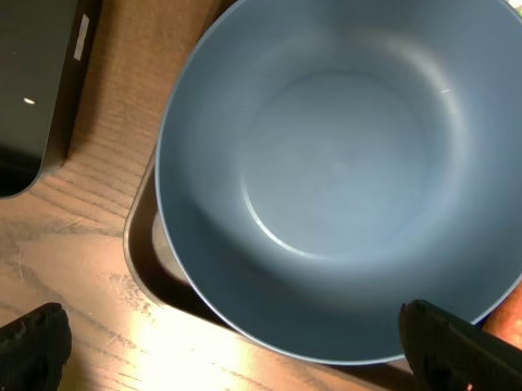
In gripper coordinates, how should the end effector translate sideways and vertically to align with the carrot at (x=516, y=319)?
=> 17.6 cm right, 9.1 cm down
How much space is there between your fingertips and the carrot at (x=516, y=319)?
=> 21.7 cm
